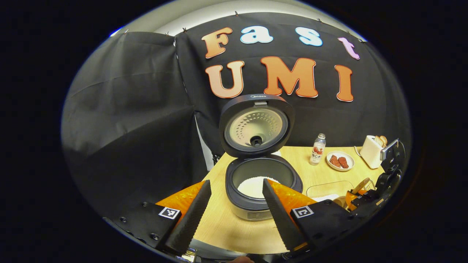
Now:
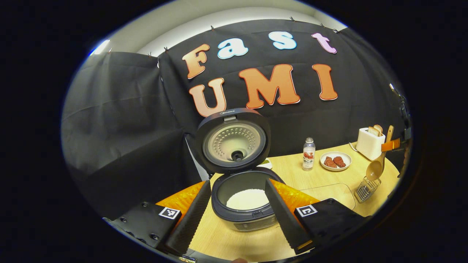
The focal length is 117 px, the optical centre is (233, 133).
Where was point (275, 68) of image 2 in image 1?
[298, 60]
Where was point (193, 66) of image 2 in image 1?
[213, 46]
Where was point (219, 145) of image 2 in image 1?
[242, 128]
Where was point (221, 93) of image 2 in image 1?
[240, 75]
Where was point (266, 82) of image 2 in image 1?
[288, 72]
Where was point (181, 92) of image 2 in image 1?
[197, 70]
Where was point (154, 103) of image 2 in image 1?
[167, 80]
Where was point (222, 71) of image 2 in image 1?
[243, 55]
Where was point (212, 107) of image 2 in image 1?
[228, 88]
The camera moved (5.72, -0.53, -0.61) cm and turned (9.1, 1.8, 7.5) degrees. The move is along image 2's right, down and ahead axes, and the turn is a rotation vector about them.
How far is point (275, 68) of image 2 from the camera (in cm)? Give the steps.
In image 1: (298, 60)
Lens distortion: too large to triangulate
Depth: about 59.1 cm
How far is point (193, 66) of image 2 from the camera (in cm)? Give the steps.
In image 1: (213, 46)
Lens distortion: too large to triangulate
Depth: about 79.8 cm
